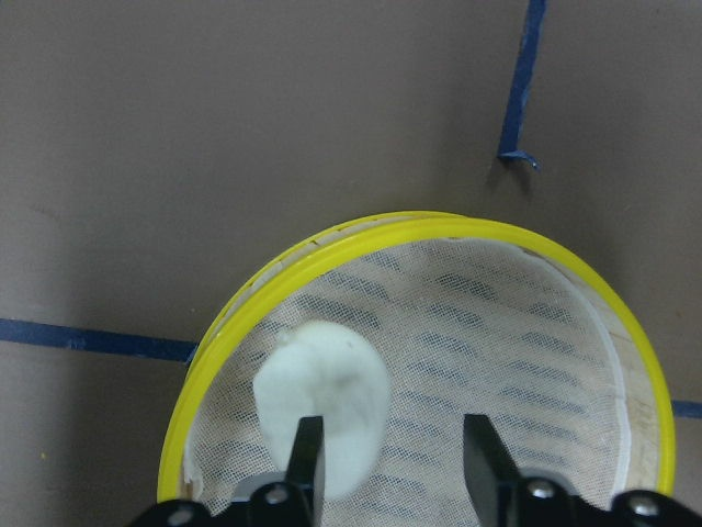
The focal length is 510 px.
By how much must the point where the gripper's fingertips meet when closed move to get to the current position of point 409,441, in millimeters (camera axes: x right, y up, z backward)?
(14, -25, -77)

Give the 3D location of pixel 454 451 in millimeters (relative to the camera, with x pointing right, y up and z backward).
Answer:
(48, -88, -241)

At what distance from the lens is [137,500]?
0.245m

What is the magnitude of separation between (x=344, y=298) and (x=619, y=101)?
7.20 inches

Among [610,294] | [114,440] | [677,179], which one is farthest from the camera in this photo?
[677,179]

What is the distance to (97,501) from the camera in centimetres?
24.2

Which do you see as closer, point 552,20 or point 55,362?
point 55,362

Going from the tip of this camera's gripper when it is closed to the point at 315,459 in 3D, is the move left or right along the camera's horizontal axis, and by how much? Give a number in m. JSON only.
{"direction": "left", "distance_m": 0.022}

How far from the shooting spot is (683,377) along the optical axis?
0.297m

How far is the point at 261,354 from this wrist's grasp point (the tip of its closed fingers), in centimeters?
7.7

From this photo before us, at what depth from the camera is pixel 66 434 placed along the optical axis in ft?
0.775

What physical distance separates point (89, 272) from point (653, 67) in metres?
0.304

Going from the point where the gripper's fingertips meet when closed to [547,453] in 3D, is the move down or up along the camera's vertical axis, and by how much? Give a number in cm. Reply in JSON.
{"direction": "down", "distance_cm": 3.5}

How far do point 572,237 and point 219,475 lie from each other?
0.211 meters

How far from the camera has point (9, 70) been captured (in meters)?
0.215

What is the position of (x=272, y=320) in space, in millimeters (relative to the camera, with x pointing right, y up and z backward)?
(-34, -23, -214)

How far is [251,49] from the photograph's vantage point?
9.17 inches

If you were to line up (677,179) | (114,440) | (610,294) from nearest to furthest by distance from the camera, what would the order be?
(610,294)
(114,440)
(677,179)

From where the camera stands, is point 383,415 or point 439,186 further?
point 439,186

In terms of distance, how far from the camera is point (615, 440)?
9.68 inches

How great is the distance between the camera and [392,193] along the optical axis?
0.252 meters

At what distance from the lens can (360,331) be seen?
227 mm

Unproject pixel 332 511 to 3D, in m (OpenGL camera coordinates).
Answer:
(-0.010, -0.111, -0.230)

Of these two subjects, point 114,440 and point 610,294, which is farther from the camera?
point 114,440

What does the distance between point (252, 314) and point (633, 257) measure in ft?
0.709

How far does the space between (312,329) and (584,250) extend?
0.158 metres
